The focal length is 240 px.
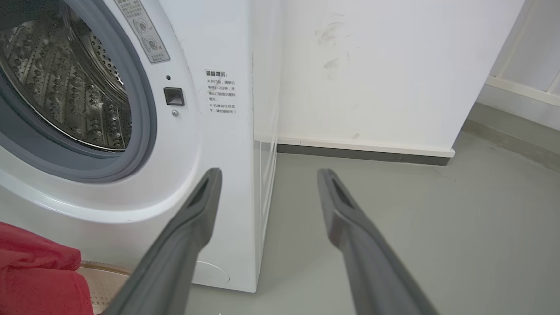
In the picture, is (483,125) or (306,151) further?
(483,125)

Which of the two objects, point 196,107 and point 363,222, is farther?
point 196,107

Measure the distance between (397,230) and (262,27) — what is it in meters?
0.681

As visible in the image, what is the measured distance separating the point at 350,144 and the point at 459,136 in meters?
0.609

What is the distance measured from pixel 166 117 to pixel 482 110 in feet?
5.076

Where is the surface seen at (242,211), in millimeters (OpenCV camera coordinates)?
(-59, 84, 372)

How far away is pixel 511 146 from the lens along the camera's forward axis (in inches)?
42.95

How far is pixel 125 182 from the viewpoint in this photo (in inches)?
15.26

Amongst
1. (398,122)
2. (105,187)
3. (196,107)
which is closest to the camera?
(196,107)

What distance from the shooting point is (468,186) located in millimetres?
892

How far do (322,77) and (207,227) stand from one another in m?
0.813

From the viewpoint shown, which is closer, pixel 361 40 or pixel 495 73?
pixel 361 40

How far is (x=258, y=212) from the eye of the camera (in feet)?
1.348

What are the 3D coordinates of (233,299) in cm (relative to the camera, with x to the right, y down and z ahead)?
(-10.8, 33.1, 54.9)

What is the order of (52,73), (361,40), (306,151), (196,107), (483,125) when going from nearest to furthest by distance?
(196,107) → (52,73) → (361,40) → (306,151) → (483,125)

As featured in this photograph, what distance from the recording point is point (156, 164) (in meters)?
0.357

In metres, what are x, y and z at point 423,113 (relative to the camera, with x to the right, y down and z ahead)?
(0.491, -0.153, 0.858)

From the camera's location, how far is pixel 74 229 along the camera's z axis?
0.450 meters

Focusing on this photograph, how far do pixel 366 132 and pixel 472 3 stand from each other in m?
0.463

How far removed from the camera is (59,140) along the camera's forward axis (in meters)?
0.434

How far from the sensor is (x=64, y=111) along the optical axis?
1.582 ft

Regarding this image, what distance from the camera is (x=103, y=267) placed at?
0.439 m

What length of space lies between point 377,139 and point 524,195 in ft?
1.764
